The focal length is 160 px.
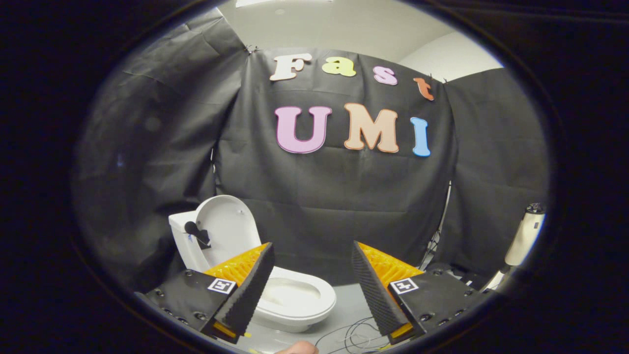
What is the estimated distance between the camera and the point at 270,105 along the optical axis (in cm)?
81.2

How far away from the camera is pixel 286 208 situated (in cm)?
83.9

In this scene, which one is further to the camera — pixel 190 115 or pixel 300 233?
pixel 300 233

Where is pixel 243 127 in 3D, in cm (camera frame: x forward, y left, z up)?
(82.0, 44.2, 38.0)

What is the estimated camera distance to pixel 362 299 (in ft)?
2.346

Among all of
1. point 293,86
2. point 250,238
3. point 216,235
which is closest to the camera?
point 216,235

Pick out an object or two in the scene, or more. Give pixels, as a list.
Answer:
- white toilet (295,300)
- grey floor (349,305)
- tank (183,243)

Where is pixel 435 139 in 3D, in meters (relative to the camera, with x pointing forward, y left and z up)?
(0.842, -0.787, 0.342)

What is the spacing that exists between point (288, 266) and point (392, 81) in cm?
156.6

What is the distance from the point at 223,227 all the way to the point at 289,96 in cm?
84.7

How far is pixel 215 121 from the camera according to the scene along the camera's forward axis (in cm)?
69.0

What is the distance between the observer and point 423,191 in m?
0.846

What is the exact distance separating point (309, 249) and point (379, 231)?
1.384 ft

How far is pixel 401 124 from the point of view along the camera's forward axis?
2.710 feet

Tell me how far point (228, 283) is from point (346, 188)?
79.8cm

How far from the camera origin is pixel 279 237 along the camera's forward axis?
2.781 feet

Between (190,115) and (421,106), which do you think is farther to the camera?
(421,106)

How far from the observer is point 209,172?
0.748m
